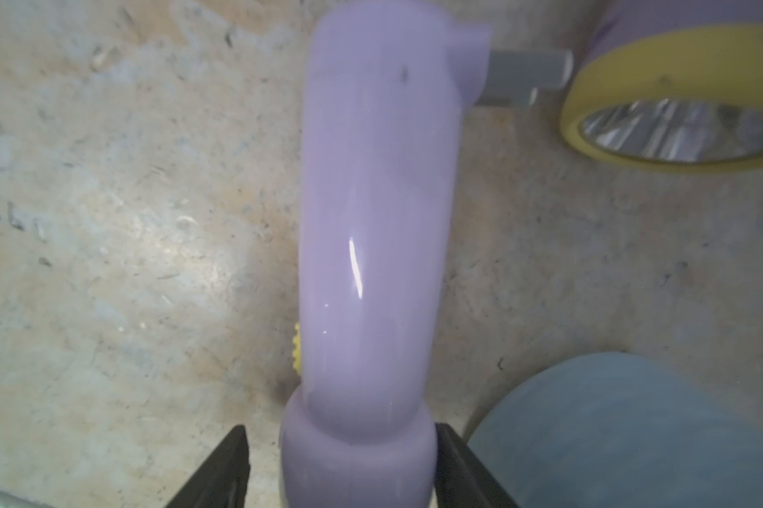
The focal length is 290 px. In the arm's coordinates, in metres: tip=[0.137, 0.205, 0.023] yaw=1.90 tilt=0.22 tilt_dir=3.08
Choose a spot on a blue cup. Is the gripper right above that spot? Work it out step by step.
Blue cup: pixel (606, 437)
Going straight down, the gripper lands at: (342, 400)
Gap right in the picture ≈ 0.078 m
Gap up in the picture ≈ 0.005 m (measured parallel to the ground, though from here the point appears below the landing spot)
Picture right, in the arm's axes = (cos(yaw), sin(yaw)) = (cos(1.90), sin(1.90)) = (-0.323, 0.946)
Picture up, in the arm's axes = (-sin(yaw), cos(yaw)) = (-0.946, -0.323)
Move = gap right · picture right + gap up · picture up = 0.078 · (-0.323, 0.946) + 0.005 · (-0.946, -0.323) = (-0.030, 0.072) m
New position = tip + move = (0.137, 0.205) + (-0.030, 0.072) = (0.107, 0.277) m
Length of the move = √((-0.030)² + 0.072²) = 0.078 m
Lined up (within 0.02 m)? 0.078 ≥ 0.02, so no
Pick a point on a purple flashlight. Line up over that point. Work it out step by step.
Purple flashlight: pixel (677, 67)
Going straight down, the gripper lands at: (342, 400)
Gap right in the picture ≈ 0.058 m
Gap up in the picture ≈ 0.093 m
Picture right, in the arm's axes = (cos(yaw), sin(yaw)) = (cos(1.90), sin(1.90)) = (-0.323, 0.946)
Picture up, in the arm's axes = (-sin(yaw), cos(yaw)) = (-0.946, -0.323)
Move = gap right · picture right + gap up · picture up = 0.058 · (-0.323, 0.946) + 0.093 · (-0.946, -0.323) = (-0.107, 0.025) m
New position = tip + move = (0.137, 0.205) + (-0.107, 0.025) = (0.030, 0.230) m
Length of the move = √((-0.107)² + 0.025²) = 0.110 m
Already lined up (within 0.02 m)? 0.110 ≥ 0.02, so no
